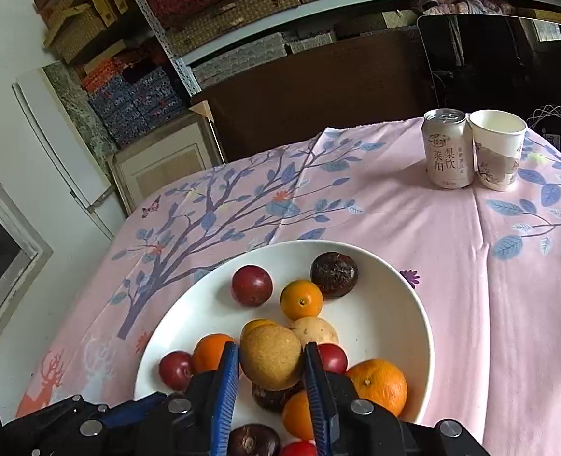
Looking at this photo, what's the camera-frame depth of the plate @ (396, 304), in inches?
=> The depth is 8.5 in.
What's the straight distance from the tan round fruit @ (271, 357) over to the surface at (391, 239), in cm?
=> The distance is about 23.0 cm.
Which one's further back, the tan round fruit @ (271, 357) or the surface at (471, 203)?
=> That would be the surface at (471, 203).
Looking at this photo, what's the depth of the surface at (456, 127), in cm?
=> 28.4 cm, roughly.
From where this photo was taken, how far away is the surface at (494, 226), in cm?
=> I'd estimate 25.7 cm.
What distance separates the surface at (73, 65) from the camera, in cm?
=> That's 116.0 cm.
